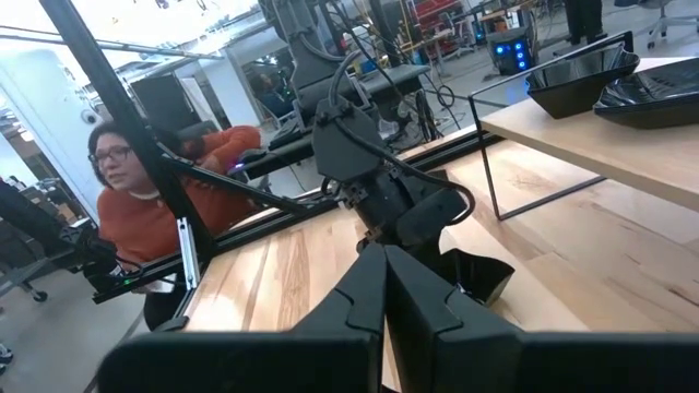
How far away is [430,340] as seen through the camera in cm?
6.2

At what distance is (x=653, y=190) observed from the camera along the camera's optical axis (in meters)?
0.214

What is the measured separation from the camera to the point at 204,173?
2.368ft

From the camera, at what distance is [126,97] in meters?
0.646

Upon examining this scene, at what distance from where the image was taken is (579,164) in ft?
0.922

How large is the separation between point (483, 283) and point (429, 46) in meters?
4.280

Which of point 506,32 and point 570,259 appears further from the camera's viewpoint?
point 506,32

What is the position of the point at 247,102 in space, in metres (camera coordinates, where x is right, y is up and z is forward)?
(-1.234, 1.142, 4.194)

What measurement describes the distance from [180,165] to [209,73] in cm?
382.3

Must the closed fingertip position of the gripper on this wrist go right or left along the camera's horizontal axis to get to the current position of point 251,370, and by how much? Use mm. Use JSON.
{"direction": "left", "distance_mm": 21}

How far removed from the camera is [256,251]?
72.1 centimetres

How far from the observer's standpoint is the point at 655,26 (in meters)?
3.589

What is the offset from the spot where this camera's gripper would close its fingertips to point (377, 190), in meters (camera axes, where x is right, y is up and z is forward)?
(0.015, 0.026, 0.246)

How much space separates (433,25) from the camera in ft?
13.427

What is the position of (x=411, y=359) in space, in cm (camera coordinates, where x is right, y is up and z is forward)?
(1.3, -3.4, 7.5)

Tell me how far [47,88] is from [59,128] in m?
0.349

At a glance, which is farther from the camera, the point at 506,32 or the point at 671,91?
the point at 506,32

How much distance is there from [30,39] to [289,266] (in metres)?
3.950

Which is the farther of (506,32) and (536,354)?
(506,32)

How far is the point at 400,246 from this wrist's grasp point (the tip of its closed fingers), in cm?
22.3

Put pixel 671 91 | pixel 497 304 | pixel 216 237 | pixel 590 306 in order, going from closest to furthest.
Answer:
1. pixel 671 91
2. pixel 590 306
3. pixel 497 304
4. pixel 216 237

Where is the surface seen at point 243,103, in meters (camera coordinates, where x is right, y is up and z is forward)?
(-1.281, 1.126, 4.180)

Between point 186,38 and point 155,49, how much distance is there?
0.348 metres

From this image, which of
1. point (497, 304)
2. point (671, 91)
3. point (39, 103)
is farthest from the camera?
point (39, 103)

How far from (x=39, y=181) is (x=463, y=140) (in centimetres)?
415.5

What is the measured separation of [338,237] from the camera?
644 mm

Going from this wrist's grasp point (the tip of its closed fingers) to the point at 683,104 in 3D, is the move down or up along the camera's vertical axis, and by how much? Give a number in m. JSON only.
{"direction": "up", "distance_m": 0.081}
